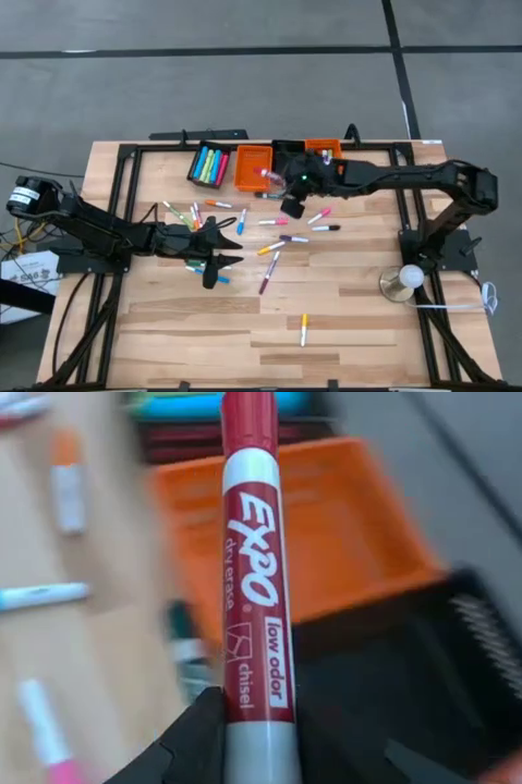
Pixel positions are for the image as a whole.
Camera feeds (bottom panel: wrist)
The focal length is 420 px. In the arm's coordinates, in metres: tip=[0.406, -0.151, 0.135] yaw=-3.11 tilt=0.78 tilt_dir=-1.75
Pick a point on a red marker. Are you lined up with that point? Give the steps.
Red marker: pixel (256, 588)
Spot straight below the gripper: (258, 700)
Offset right in the picture ≈ -0.004 m
Offset up in the picture ≈ 0.024 m
Picture right, in the arm's axes = (cos(yaw), sin(yaw)) = (cos(-3.11), sin(-3.11)) = (-1.000, -0.032)
Picture up, in the arm's axes = (-sin(yaw), cos(yaw)) = (0.032, -1.000)
Move = offset right × picture right + offset up × picture up = -0.004 × (-1.000, -0.032) + 0.024 × (0.032, -1.000) = (0.005, -0.024) m
New position = tip + move = (0.406, -0.151) + (0.005, -0.024) = (0.411, -0.175) m
Distance to move = √(0.005² + (-0.024)²) = 0.025 m
Lined up (within 0.02 m)? 0.025 ≥ 0.02, so no
